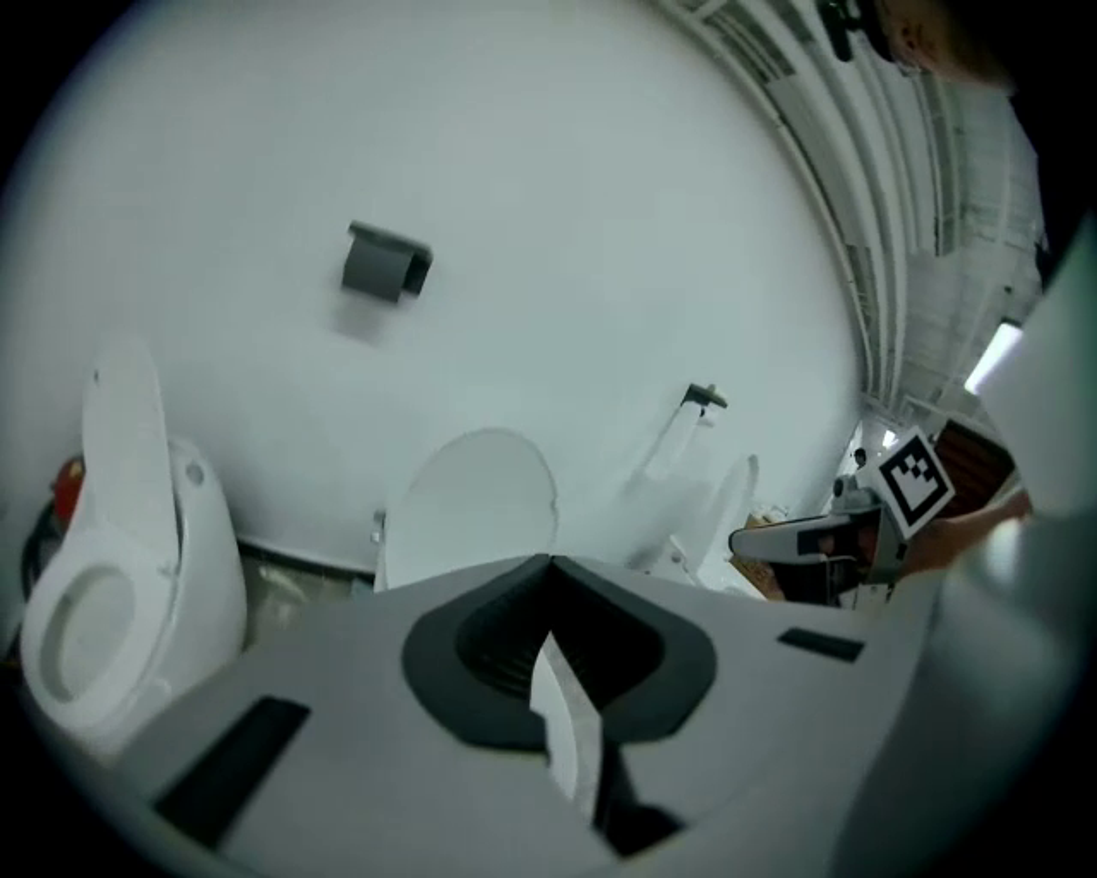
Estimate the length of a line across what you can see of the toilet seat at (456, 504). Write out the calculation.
Real span ~ 33.6 cm
Opposite edges: (386, 521), (554, 481)
Apparent span = sqrt((554 - 386)**2 + (521 - 481)**2) = 173 px
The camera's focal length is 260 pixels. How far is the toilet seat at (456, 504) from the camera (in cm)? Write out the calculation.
Depth = focal length * real span / apparent span = 260 * 33.6 / 173 = 50.5 cm
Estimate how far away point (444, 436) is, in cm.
68.4
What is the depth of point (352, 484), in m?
0.639
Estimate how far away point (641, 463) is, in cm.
97.6
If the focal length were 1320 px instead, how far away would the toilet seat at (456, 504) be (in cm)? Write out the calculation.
Depth = focal length * real span / apparent span = 1320 * 33.6 / 173 = 256.4 cm
